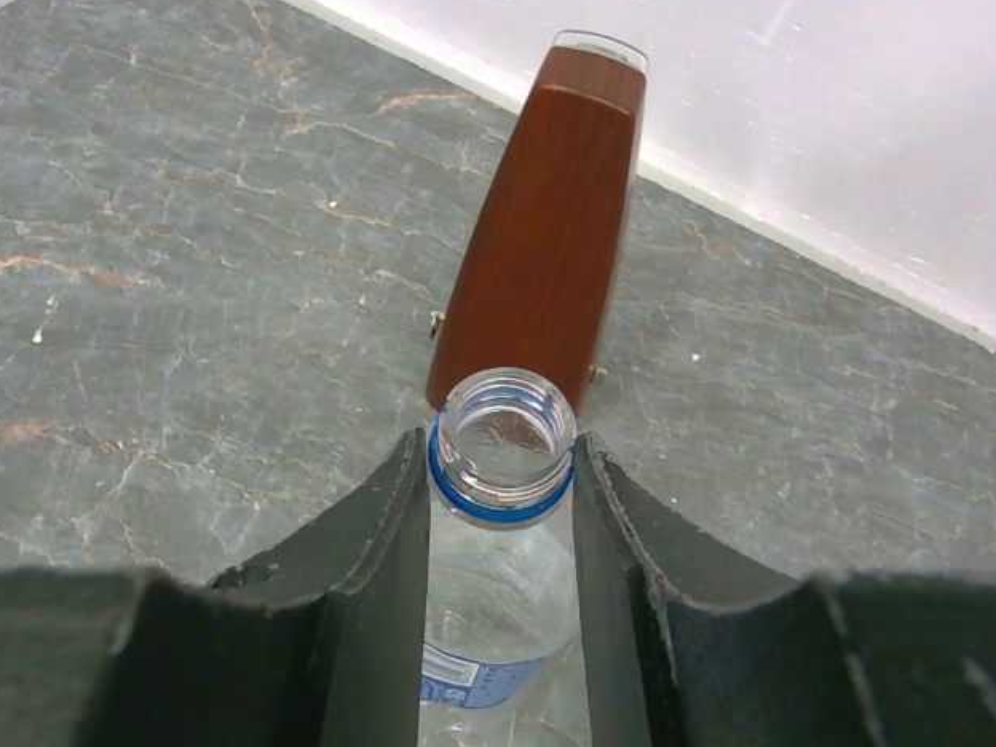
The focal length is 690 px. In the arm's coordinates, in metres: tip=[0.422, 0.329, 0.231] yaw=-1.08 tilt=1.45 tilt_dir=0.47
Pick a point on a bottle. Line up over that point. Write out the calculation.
Bottle: at (503, 431)
Going straight down, the gripper lands at: (504, 443)
Error right in the picture ≈ -0.001 m
Error up in the picture ≈ -0.005 m
Picture right, in the arm's axes = (cos(yaw), sin(yaw)) = (cos(-1.08), sin(-1.08)) = (0.471, -0.882)
Picture up, in the arm's axes = (-sin(yaw), cos(yaw)) = (0.882, 0.471)
Move = error right × picture right + error up × picture up = -0.001 × (0.471, -0.882) + (-0.005) × (0.882, 0.471) = (-0.005, -0.001) m
New position = tip + move = (0.422, 0.329) + (-0.005, -0.001) = (0.417, 0.328) m
Distance to move = √((-0.005)² + (-0.001)²) = 0.005 m
Lined up before moving (within 0.02 m)? 0.005 < 0.02, so yes
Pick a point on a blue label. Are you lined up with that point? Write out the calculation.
Blue label: at (471, 683)
Going straight down, the gripper lands at: (504, 443)
Error right in the picture ≈ 0.003 m
Error up in the picture ≈ -0.036 m
Picture right, in the arm's axes = (cos(yaw), sin(yaw)) = (cos(-1.08), sin(-1.08)) = (0.471, -0.882)
Picture up, in the arm's axes = (-sin(yaw), cos(yaw)) = (0.882, 0.471)
Move = error right × picture right + error up × picture up = 0.003 × (0.471, -0.882) + (-0.036) × (0.882, 0.471) = (-0.030, -0.020) m
New position = tip + move = (0.422, 0.329) + (-0.030, -0.020) = (0.392, 0.309) m
Distance to move = √((-0.030)² + (-0.020)²) = 0.036 m
Lined up (within 0.02 m)? 0.036 ≥ 0.02, so no
